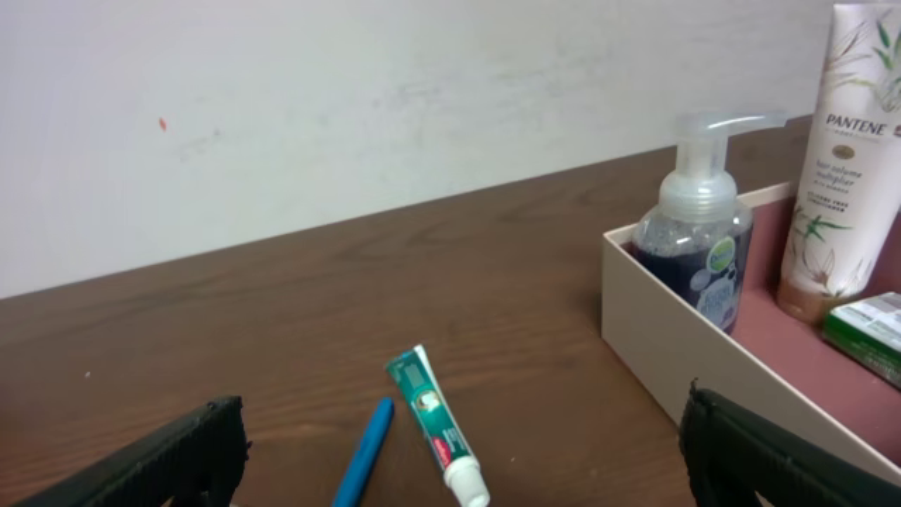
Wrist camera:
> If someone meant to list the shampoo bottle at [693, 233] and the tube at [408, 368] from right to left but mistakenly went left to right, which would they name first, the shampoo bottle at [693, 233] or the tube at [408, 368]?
the tube
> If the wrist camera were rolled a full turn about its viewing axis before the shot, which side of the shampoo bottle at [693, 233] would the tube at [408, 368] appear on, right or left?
left
